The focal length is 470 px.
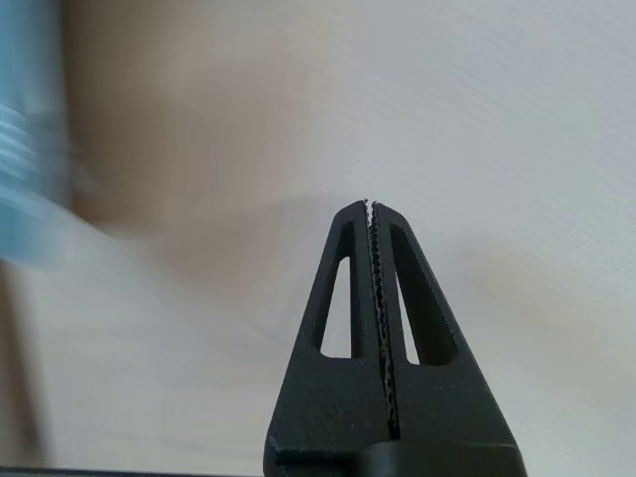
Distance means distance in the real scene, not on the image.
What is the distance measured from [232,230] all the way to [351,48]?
8.8 cm

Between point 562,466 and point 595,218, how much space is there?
83 mm

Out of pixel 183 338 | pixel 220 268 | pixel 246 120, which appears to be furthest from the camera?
pixel 183 338

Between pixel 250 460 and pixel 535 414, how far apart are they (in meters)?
0.170

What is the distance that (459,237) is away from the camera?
0.426 feet

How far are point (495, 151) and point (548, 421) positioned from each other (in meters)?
0.083

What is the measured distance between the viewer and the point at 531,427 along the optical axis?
0.142 metres

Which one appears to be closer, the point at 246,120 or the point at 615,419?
the point at 615,419

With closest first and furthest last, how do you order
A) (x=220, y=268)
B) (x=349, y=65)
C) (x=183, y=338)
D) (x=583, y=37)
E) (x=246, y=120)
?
(x=583, y=37), (x=349, y=65), (x=246, y=120), (x=220, y=268), (x=183, y=338)

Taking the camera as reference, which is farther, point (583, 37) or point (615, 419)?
point (615, 419)

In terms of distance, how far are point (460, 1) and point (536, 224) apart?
0.057 metres

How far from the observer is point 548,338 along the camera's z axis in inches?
5.00

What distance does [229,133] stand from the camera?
0.530 ft

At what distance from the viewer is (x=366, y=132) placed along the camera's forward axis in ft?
0.434

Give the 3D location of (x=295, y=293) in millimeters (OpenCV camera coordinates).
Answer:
(-9, 21, 178)

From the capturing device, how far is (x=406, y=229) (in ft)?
0.362

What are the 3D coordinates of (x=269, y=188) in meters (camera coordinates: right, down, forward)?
(-0.017, -0.017, 0.163)

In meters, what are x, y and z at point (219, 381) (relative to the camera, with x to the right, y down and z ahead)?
(-0.051, 0.073, 0.240)

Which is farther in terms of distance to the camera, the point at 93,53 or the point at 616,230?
the point at 93,53

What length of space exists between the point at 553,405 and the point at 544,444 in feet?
0.054

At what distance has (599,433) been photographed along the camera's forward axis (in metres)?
0.131

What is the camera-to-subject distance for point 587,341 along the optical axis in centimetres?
12.3

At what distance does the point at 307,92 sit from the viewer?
13.8 cm
